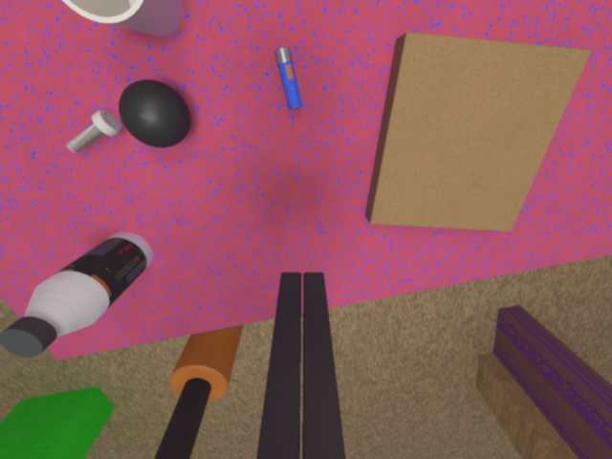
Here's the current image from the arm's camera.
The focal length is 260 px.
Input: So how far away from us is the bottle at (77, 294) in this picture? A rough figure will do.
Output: The depth at the bottle at (77, 294) is 22 cm.
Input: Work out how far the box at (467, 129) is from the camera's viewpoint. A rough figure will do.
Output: The box at (467, 129) is at a depth of 25 cm.
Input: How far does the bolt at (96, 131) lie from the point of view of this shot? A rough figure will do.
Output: From where the picture was taken, the bolt at (96, 131) is about 25 cm away.
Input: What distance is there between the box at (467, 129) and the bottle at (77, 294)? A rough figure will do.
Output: The segment joining the box at (467, 129) and the bottle at (77, 294) has a length of 39 cm.
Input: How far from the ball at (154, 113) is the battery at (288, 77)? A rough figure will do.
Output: Going straight from the battery at (288, 77) to the ball at (154, 113) covers 12 cm.
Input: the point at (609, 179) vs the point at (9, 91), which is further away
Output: For the point at (609, 179) versus the point at (9, 91), the deeper object is the point at (609, 179).
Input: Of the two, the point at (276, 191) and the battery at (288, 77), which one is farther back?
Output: Measured from the camera, the farther of the point at (276, 191) and the battery at (288, 77) is the point at (276, 191).
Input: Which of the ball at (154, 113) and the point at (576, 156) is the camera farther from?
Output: As for the ball at (154, 113) and the point at (576, 156), the farther away is the point at (576, 156).
